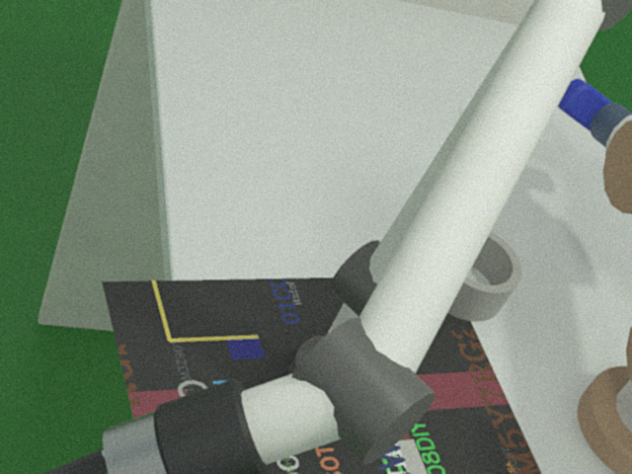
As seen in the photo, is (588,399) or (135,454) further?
(588,399)

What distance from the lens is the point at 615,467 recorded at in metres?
1.170

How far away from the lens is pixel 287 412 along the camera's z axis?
702 mm

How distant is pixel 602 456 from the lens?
46.26 inches

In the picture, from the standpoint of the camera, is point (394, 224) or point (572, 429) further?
point (572, 429)

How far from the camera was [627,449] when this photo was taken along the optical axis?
115.7 centimetres

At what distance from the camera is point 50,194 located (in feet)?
7.470

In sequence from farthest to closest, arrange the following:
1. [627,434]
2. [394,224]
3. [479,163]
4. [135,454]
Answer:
[627,434] > [394,224] > [479,163] > [135,454]

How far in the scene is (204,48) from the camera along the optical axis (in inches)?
56.25

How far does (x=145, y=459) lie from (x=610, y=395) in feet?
2.108

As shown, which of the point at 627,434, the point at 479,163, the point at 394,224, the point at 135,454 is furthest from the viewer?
the point at 627,434

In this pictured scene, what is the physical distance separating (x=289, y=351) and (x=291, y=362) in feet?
0.047

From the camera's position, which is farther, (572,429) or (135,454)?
(572,429)

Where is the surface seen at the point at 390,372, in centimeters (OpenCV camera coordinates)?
(4.4, 8.0, 70.0)

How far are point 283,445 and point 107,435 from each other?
0.107m

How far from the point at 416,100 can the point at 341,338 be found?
0.836 m

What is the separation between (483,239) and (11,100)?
6.034 feet

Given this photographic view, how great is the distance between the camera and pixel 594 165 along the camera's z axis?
5.032ft

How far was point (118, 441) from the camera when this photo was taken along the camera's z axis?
27.84 inches

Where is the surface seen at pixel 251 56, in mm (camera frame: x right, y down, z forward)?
(-79, -221, 1449)

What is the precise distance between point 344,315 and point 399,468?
0.162 metres

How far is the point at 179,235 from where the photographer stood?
1.203m

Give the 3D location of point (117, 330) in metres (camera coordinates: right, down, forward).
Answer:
(-0.184, 0.086, 1.094)
